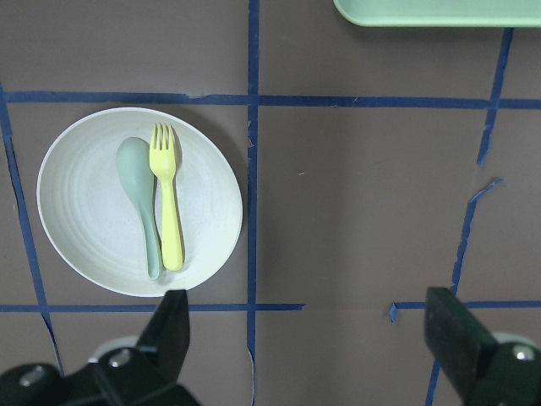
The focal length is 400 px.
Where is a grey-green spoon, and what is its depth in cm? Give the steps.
Location: (138, 179)
Edges: (130, 138), (153, 279)
Span in the image = √((153 − 130)² + (279 − 138)²) = 143 px
Physical span ≈ 15.1 cm
Distance = focal length × physical span ÷ span in the image = 400 × 15.1 ÷ 143 = 42.2 cm
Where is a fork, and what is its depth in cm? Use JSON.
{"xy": [162, 143], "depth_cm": 38.1}
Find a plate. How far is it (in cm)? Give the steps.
Location: (89, 217)
Edges: (40, 169), (239, 235)
Span in the image = √((239 − 40)² + (235 − 169)²) = 210 px
Physical span ≈ 20.1 cm
Distance = focal length × physical span ÷ span in the image = 400 × 20.1 ÷ 210 = 38.3 cm
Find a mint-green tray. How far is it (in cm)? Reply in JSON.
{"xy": [373, 13], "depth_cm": 36.0}
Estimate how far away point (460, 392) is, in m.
0.117
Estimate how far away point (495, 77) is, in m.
0.386
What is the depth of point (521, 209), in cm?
43.6
